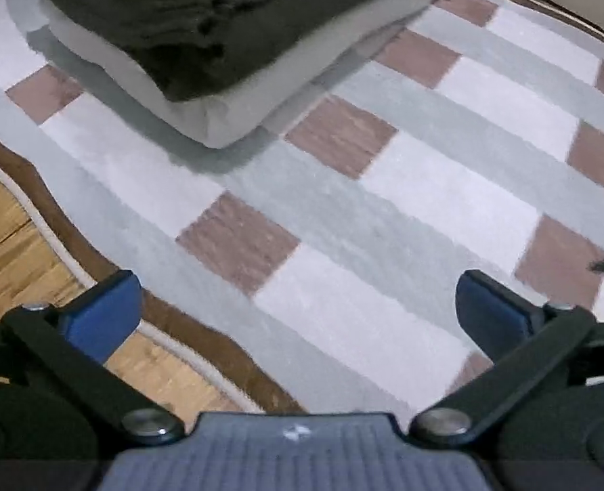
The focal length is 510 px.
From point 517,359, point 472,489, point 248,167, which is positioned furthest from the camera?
point 248,167

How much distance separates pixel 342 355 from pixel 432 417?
0.868ft

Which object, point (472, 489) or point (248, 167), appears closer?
point (472, 489)

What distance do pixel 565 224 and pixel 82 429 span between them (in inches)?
16.10

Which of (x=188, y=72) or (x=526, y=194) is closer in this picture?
(x=188, y=72)

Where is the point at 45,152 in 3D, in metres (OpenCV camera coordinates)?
(-0.218, -0.073, 0.389)

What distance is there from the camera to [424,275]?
35.8 centimetres

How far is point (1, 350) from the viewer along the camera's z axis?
0.284ft

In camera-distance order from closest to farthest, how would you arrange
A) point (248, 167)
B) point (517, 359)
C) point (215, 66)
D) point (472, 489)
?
point (472, 489) → point (517, 359) → point (215, 66) → point (248, 167)

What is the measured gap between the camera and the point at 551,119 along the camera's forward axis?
44.5 cm

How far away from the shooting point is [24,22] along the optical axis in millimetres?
427

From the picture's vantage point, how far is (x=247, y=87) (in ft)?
1.188

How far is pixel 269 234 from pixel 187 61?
0.135 metres

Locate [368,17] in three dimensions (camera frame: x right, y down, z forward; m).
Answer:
(0.062, -0.207, 0.432)

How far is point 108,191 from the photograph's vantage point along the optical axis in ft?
1.231

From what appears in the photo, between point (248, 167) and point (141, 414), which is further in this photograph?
point (248, 167)

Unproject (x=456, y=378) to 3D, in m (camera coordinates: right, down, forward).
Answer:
(0.102, 0.091, 0.321)

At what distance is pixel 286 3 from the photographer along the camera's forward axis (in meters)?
0.330

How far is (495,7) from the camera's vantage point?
539mm

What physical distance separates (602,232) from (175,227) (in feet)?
1.144

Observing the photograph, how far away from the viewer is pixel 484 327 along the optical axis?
126 mm

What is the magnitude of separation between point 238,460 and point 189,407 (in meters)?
0.264

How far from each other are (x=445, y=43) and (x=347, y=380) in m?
0.363
